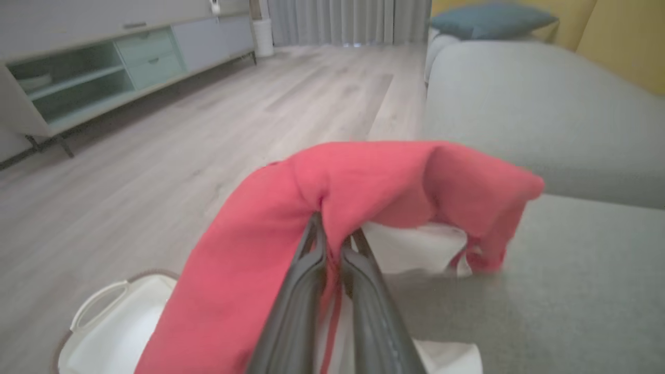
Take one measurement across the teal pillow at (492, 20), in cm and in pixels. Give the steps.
True size ≈ 61.5 cm
Endpoints: (430, 23), (557, 18)
Size in the image = sqrt((557 - 430)^2 + (23 - 18)^2) = 127 px
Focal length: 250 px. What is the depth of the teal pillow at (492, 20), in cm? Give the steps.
Distance from the camera = focal length * true size / size in the image = 250 * 61.5 / 127 = 121.1 cm
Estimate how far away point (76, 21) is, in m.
1.441
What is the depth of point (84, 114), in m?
1.342
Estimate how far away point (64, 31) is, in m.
1.397
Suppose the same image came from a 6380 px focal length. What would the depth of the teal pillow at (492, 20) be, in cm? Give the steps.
Distance from the camera = focal length * true size / size in the image = 6380 * 61.5 / 127 = 3089.5 cm
